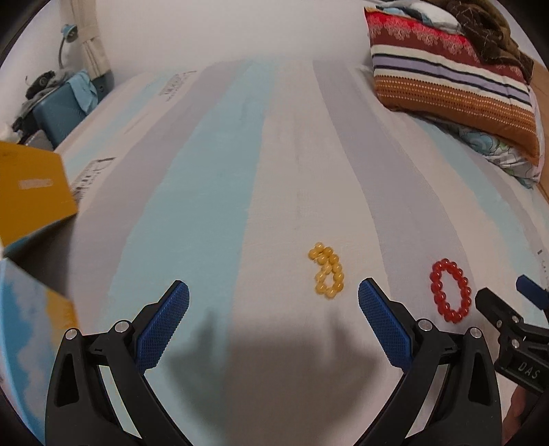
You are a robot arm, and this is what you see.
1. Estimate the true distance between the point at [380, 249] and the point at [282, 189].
142 millimetres
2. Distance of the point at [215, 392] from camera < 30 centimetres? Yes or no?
Yes
